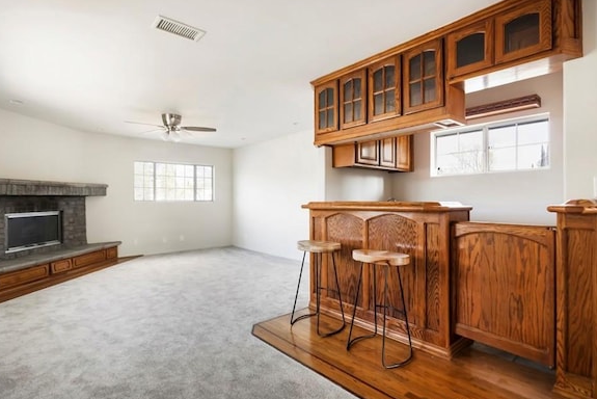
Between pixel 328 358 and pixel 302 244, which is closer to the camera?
pixel 328 358

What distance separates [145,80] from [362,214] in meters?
2.68

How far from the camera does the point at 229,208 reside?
7883mm

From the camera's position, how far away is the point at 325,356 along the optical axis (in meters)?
2.37

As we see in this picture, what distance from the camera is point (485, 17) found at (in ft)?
7.03

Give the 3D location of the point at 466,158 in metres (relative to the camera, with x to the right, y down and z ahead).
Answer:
(2.19, -0.54, 4.13)

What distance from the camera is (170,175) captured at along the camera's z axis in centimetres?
697

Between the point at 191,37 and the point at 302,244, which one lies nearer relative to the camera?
the point at 191,37

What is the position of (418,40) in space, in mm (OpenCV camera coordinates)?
(946, -1255, 2464)

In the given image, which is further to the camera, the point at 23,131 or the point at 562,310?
the point at 23,131

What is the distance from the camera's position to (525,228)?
2133mm

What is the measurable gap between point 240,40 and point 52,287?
426 cm

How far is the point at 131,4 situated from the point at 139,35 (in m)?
0.41

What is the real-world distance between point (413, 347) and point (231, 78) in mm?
3054

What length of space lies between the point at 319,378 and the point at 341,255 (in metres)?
1.24

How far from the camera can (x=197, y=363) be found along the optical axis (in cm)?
228

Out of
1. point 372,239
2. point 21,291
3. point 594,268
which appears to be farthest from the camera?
point 21,291

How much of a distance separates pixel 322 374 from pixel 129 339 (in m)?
1.72

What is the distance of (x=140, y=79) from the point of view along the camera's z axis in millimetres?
3239

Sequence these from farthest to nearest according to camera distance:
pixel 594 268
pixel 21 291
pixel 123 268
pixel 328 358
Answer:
1. pixel 123 268
2. pixel 21 291
3. pixel 328 358
4. pixel 594 268

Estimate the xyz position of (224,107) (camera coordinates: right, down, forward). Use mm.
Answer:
(-1042, -1296, 4325)

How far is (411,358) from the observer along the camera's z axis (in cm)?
234

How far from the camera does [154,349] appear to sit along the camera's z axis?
248cm
